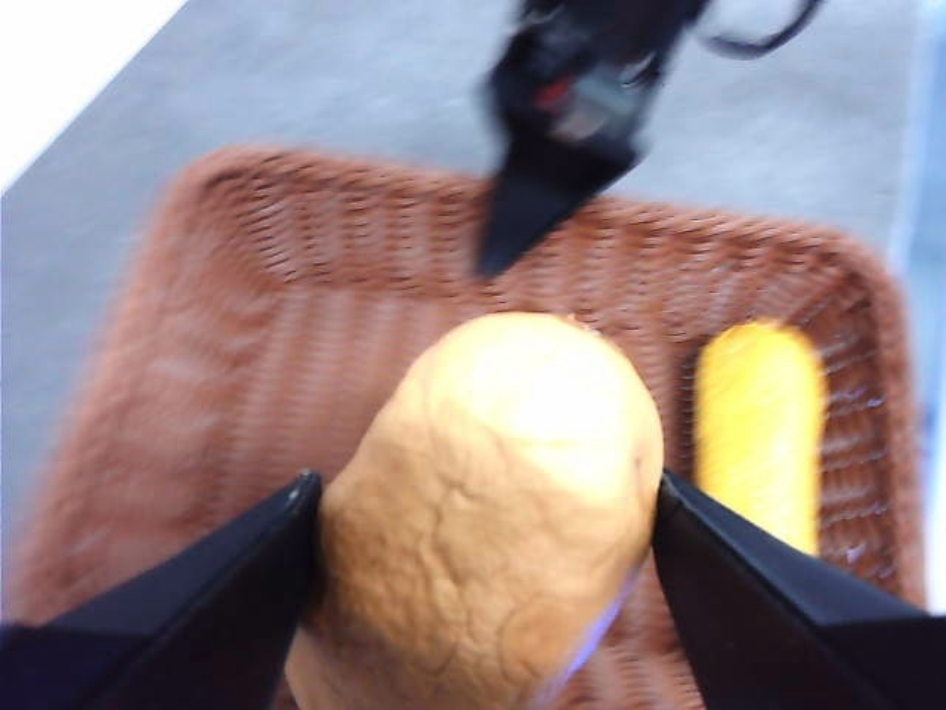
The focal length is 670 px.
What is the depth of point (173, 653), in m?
0.086
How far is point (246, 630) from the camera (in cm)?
10.5
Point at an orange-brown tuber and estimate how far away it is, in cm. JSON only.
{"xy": [495, 502], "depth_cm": 10.9}
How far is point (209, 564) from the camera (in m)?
0.096
